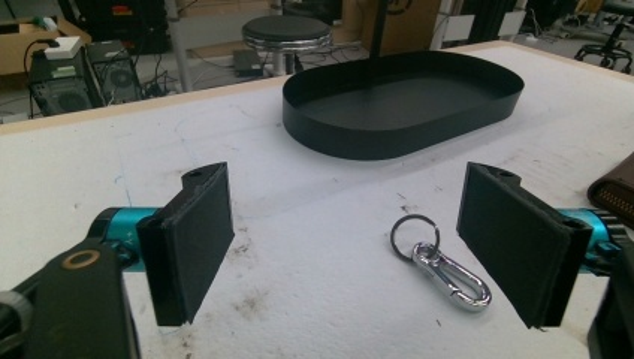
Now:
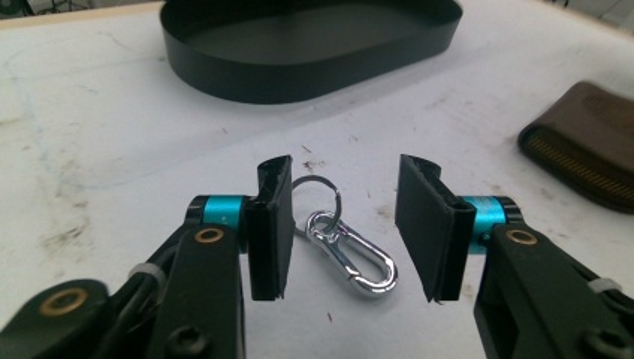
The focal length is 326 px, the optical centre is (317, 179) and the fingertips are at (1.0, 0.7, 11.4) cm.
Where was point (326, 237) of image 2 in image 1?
[431, 261]
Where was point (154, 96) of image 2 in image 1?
[278, 153]
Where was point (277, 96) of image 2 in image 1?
[372, 154]
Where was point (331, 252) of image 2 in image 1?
[435, 273]
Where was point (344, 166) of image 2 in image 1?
[434, 210]
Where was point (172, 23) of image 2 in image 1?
[286, 97]
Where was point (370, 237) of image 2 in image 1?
[464, 265]
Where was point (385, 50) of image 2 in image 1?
[458, 118]
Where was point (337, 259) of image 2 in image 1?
[441, 279]
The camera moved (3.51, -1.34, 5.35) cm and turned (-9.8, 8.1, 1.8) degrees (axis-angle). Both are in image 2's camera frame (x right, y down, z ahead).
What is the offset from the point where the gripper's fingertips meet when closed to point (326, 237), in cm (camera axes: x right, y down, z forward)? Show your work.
In image 1: (431, 261)
Lens distortion: small
With the camera's turn undone = (431, 261) rotated by (9.8, -8.1, -1.8) degrees = (381, 199)
Disparity in x = 381 - 326 = 55 px
Pixels from centre = 381 - 317 = 64 px
Depth = (focal length × move right - pixels from centre × move ahead) / disparity = (326 × 3.51 - 64 × 5.35) / 55 = (1144.26 - 342.4) / 55 = 801.86 / 55 = 14.6 cm
Right of the camera = (x - centre x) × depth / focal length = (326 - 317) × 14.6 / 326 = 0.4 cm
Down from the camera = (y - centre y) × depth / focal length = (237 - 179) × 14.6 / 326 = 2.6 cm
From the fingertips = (right, down, depth) - fingertips = (0.4, 2.6, 14.6) - (1.0, 0.7, 11.4) = (-0.6, 1.9, 3.2) cm
Is that point where the fingertips would close? no
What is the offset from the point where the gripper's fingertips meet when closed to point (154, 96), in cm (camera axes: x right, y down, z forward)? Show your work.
In image 1: (278, 153)
Lens distortion: small
With the camera's turn undone = (278, 153) rotated by (9.8, -8.1, -1.8) degrees = (226, 96)
Disparity in x = 226 - 154 = 72 px
Pixels from centre = 226 - 317 = -91 px
Depth = (focal length × move right - pixels from centre × move ahead) / disparity = (326 × 3.51 - (-91) × 5.35) / 72 = (1144.26 - (-486.85)) / 72 = 1631.11 / 72 = 22.7 cm
Right of the camera = (x - centre x) × depth / focal length = (154 - 317) × 22.7 / 326 = -11.3 cm
Down from the camera = (y - centre y) × depth / focal length = (96 - 179) × 22.7 / 326 = -5.8 cm
From the fingertips = (right, down, depth) - fingertips = (-11.3, -5.8, 22.7) - (1.0, 0.7, 11.4) = (-12.3, -6.5, 11.3) cm
Is that point where the fingertips would close? no
